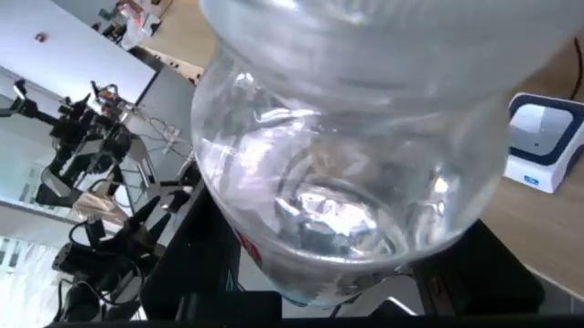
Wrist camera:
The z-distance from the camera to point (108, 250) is 68cm.
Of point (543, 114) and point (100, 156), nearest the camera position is point (543, 114).
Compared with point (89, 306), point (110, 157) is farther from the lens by 134cm.
